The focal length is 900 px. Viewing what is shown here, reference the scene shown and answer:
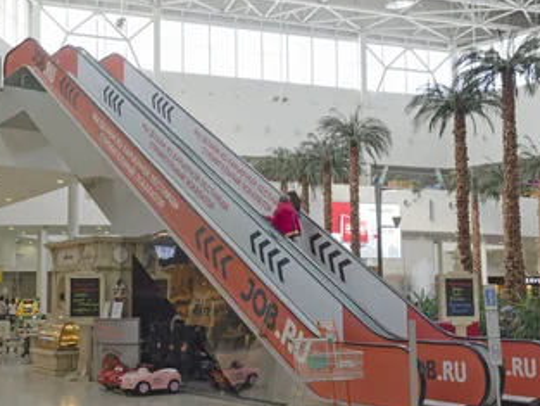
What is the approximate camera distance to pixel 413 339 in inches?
341

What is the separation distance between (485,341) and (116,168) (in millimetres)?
6466

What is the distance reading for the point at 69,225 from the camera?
31.8 m

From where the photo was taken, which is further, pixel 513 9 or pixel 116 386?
pixel 513 9

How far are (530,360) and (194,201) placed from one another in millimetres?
4682

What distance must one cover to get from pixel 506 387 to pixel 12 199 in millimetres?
20444

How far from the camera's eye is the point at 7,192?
2571cm

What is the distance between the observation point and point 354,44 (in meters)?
48.3

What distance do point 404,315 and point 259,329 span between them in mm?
2376

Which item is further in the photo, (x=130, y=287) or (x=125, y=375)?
(x=130, y=287)

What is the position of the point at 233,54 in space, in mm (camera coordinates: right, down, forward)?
(-1793, -7445, 45451)

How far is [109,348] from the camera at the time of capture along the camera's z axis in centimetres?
1487

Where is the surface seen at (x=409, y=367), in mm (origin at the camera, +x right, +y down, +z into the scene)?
(1385, 1627, 8865)

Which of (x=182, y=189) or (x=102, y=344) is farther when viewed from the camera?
(x=102, y=344)

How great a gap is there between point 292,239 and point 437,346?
373 centimetres

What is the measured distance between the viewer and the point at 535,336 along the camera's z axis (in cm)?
1513

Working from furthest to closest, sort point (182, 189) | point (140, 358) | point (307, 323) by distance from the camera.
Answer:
point (140, 358), point (182, 189), point (307, 323)

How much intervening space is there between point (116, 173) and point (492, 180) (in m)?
25.7

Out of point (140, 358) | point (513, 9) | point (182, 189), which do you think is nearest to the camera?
point (182, 189)

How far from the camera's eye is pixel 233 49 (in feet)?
149

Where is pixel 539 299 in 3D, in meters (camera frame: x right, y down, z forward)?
(4.75, 1.72, 15.56)

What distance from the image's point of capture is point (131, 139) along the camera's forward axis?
539 inches

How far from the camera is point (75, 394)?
13210mm
